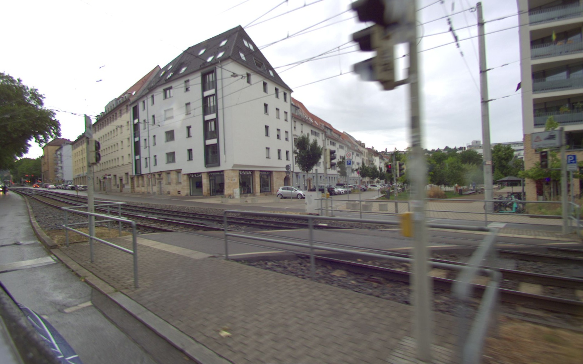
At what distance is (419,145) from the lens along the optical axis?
2375 millimetres

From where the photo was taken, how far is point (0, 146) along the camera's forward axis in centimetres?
5106

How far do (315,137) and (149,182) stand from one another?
3230 centimetres

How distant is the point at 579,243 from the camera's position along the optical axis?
7.92 meters

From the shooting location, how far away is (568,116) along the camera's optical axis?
24986mm

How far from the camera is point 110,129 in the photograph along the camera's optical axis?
6451cm

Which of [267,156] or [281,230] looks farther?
[267,156]

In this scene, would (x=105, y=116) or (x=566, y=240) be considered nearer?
(x=566, y=240)

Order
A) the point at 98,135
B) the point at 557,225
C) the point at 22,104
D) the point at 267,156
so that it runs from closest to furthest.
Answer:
1. the point at 557,225
2. the point at 267,156
3. the point at 22,104
4. the point at 98,135

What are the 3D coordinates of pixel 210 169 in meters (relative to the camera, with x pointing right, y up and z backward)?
(-9.67, 1.43, -38.48)

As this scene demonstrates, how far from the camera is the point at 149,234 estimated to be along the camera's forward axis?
10113mm

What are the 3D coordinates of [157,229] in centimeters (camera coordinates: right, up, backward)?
(-511, -186, -1193)

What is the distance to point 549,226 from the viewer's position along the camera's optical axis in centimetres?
1240

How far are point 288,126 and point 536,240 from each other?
4257 centimetres

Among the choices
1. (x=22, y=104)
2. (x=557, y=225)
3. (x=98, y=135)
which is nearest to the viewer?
(x=557, y=225)

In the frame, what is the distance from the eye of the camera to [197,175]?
40.1 metres

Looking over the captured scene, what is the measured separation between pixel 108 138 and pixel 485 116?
70708 millimetres

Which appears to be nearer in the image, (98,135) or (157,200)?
(157,200)

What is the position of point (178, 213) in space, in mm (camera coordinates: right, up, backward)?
(-7281, -2108, -20293)

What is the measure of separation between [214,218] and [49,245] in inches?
339

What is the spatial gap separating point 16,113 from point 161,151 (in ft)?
83.0

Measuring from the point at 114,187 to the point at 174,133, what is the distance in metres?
30.3

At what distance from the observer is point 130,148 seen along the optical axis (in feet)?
182
